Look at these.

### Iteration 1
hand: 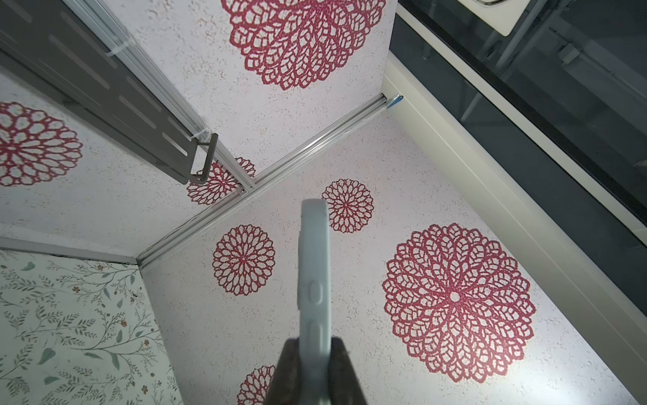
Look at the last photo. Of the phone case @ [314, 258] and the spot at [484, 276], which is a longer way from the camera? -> The spot at [484, 276].
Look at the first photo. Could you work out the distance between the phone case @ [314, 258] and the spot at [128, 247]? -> 878mm.

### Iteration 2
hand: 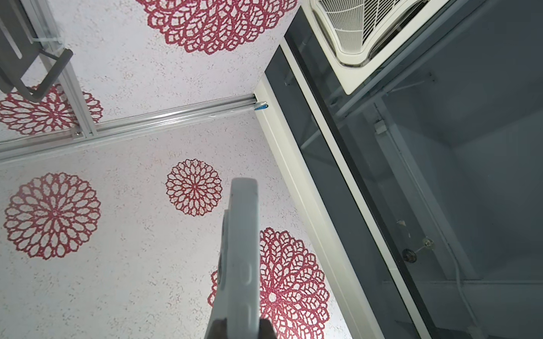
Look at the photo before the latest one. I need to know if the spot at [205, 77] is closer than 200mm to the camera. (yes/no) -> No.

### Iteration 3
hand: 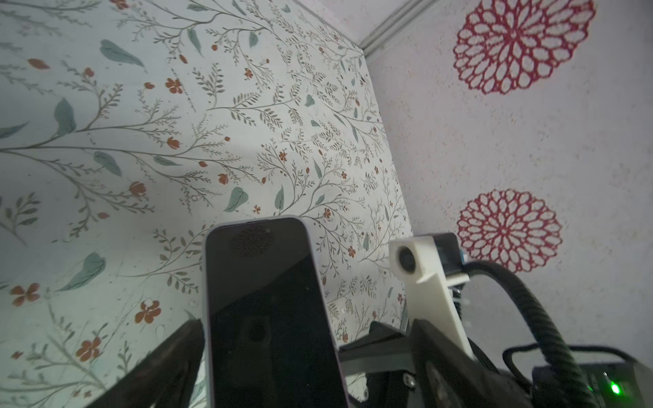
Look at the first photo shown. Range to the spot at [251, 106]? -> 594mm.
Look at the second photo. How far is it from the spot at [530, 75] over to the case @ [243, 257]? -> 2559mm.
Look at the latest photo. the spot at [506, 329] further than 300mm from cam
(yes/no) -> Yes.
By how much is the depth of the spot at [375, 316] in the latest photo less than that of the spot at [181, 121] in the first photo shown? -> 101mm.
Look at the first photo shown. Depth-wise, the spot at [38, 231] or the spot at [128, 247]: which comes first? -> The spot at [38, 231].
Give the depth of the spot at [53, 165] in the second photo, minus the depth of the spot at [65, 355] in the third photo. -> 473mm.
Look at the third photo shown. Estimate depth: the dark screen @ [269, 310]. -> 148mm.
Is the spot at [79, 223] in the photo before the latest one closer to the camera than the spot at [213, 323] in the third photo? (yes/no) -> No.
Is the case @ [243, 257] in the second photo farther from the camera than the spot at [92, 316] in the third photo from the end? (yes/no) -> No.
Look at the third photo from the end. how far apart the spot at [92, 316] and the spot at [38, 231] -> 206mm.
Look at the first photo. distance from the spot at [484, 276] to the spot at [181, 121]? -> 827mm.
